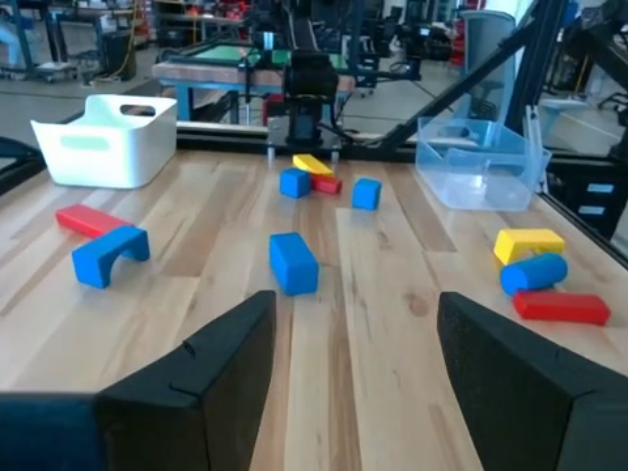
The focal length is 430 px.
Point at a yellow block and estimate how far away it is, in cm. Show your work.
Pixel: (520, 241)
Endpoints: (495, 246), (563, 246)
Apparent span = 563 − 495 = 68 px
Actual span ≈ 6.8 cm
Depth = focal length × actual span / apparent span = 430 × 6.8 / 68 = 43.0 cm
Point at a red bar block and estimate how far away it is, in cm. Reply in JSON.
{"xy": [325, 183], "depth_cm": 59.2}
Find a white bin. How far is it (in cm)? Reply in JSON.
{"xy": [109, 149], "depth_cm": 52.4}
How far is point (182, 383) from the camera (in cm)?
6.1
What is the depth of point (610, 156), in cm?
76.6
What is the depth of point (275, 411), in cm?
26.9
